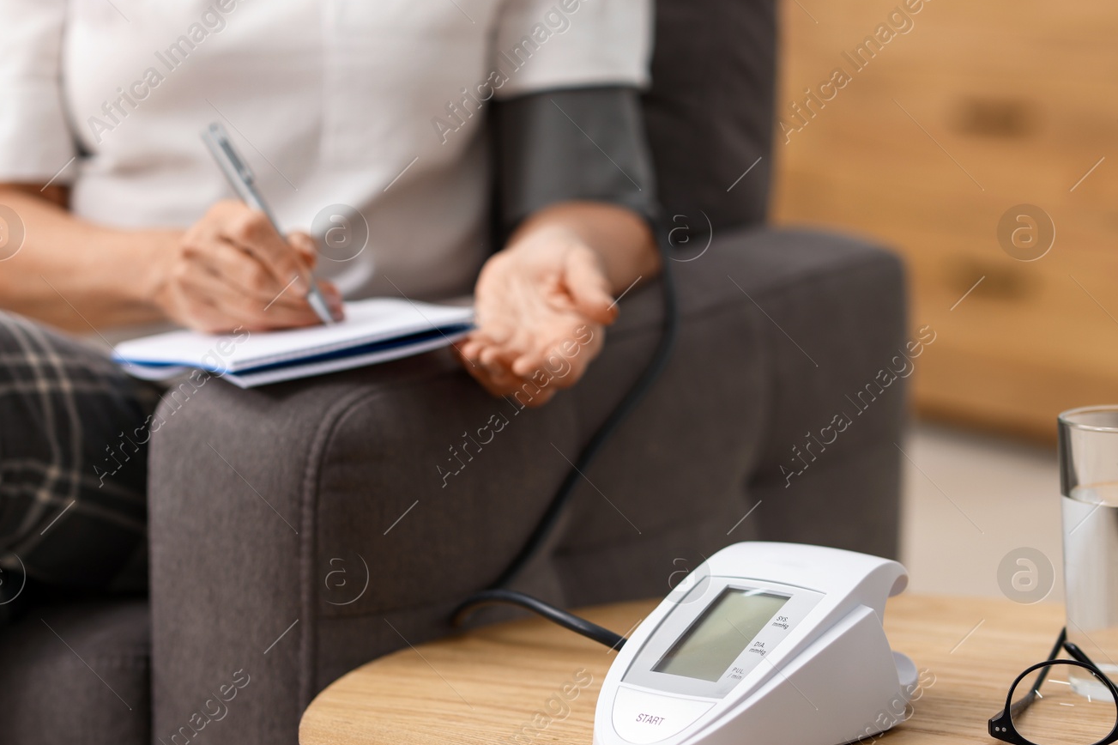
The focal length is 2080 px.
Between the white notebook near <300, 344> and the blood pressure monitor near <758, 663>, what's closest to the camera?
blood pressure monitor
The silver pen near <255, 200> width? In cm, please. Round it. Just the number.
1
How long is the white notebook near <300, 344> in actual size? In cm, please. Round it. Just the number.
20
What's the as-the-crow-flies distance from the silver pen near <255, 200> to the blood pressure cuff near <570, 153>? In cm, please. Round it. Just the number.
26
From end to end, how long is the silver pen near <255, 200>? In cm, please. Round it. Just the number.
14
